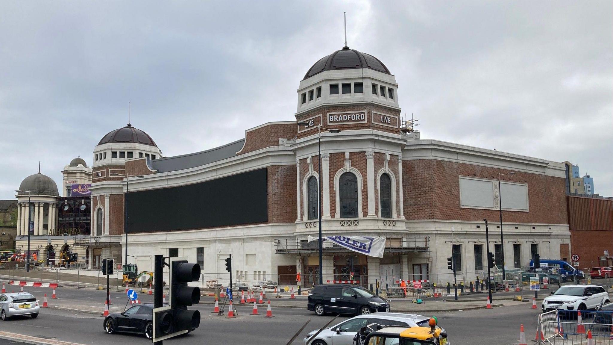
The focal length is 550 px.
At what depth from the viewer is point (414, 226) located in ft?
164

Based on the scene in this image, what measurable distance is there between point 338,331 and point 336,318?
10223 mm

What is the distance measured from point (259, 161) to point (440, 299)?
23.4 metres

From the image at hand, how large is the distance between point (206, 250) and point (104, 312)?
1230 inches

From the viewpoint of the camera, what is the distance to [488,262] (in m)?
35.1

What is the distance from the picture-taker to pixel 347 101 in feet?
154

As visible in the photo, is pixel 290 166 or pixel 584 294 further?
pixel 290 166

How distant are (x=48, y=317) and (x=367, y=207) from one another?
1004 inches

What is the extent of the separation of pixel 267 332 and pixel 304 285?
26.6 metres

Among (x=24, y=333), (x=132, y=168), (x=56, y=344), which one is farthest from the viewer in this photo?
(x=132, y=168)

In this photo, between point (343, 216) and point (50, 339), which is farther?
point (343, 216)

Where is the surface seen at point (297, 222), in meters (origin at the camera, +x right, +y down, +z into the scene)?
(-0.76, 4.46, 49.06)

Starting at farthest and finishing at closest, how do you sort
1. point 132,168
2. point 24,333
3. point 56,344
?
point 132,168 > point 24,333 > point 56,344

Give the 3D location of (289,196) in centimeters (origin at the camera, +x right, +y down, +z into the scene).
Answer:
(-159, 224, 5241)

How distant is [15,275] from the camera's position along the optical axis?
73.0 meters

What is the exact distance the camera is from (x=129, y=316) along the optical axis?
2234cm

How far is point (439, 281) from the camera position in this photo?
4850cm

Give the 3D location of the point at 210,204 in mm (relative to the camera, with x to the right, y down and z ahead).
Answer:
(-10651, 3617, 61125)

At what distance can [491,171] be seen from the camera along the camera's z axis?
56906 millimetres

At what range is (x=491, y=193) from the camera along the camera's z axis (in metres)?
56.6

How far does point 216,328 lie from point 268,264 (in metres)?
27.5

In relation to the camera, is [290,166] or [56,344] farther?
[290,166]

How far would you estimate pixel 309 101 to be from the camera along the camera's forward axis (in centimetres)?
4984
